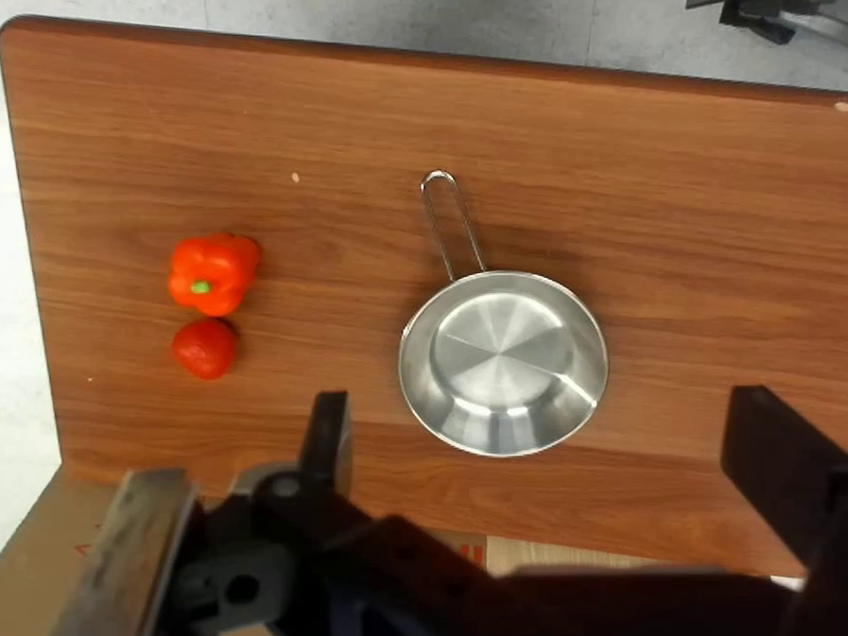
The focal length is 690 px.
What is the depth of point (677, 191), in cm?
41.8
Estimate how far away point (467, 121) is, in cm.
41.3
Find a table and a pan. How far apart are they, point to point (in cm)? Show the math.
Table: at (710, 236), depth ≈ 42.7 cm
Pan: at (501, 363), depth ≈ 47.0 cm
Offset across the image ≈ 14.7 cm
Depth offset = 47.0 - 42.7 = 4.3 cm
Distance = √(offset across the image² + depth offset²) = √(14.7² + 4.3²) = 15.3 cm
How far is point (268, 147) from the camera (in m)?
0.433
